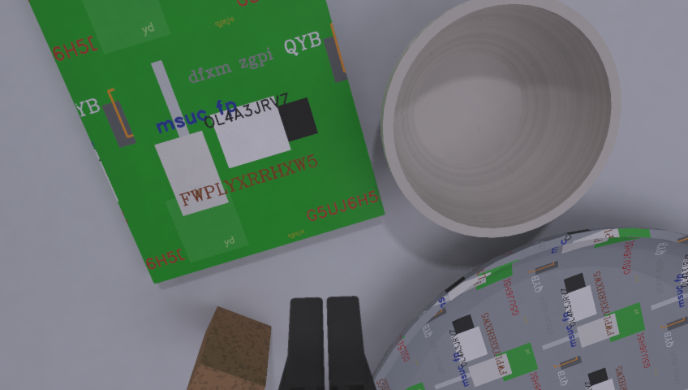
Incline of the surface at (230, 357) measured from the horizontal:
90 degrees
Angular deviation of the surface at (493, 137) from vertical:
90 degrees
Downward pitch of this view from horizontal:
73 degrees
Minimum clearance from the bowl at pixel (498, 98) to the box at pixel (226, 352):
107 mm
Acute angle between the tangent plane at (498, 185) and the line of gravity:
31 degrees
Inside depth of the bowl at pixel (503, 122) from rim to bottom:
46 mm
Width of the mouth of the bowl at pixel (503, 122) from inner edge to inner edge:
95 mm
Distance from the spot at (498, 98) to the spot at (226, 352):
185 mm
